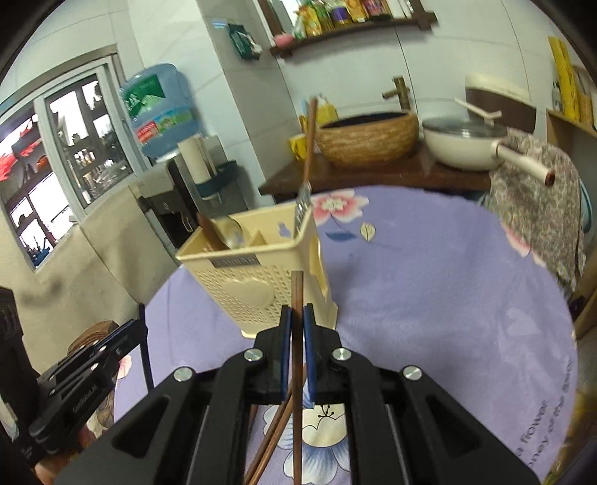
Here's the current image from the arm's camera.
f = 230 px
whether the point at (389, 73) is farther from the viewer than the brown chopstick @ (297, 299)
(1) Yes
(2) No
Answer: 1
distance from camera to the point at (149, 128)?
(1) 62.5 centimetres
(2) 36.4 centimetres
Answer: 1
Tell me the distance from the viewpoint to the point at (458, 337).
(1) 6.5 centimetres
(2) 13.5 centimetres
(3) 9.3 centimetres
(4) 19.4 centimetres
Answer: 4
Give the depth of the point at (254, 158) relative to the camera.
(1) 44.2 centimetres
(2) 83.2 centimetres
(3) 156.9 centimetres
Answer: 2
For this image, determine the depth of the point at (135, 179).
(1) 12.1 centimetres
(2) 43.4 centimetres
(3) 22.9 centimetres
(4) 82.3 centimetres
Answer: 4
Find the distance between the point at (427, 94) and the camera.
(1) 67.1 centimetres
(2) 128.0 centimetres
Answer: 1
